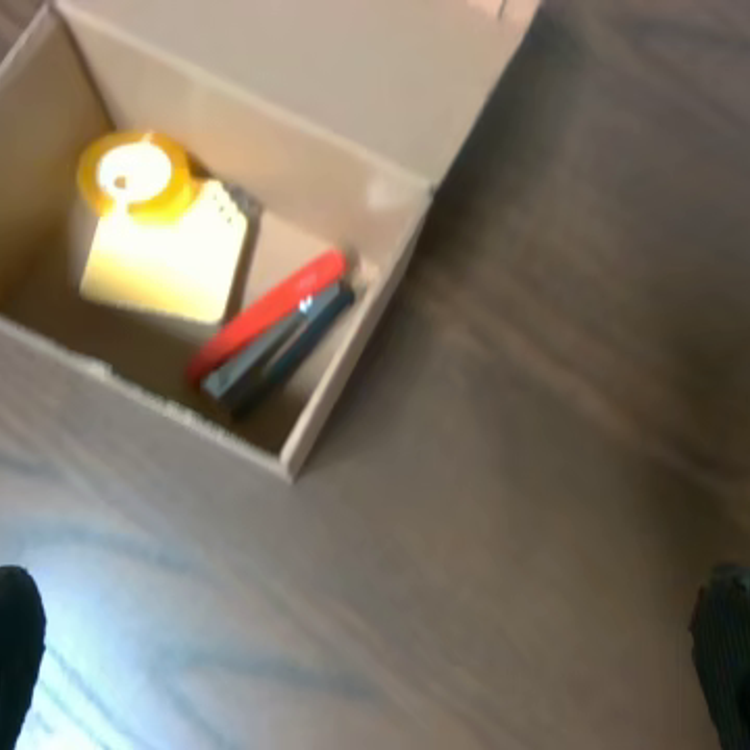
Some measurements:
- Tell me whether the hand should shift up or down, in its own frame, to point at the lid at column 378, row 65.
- Up.
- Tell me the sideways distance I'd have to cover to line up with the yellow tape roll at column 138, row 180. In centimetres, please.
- 12.0 cm to the left.
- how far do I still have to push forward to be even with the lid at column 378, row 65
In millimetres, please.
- Around 263 mm.
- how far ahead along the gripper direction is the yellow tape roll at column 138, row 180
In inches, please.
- Around 11.6 in.
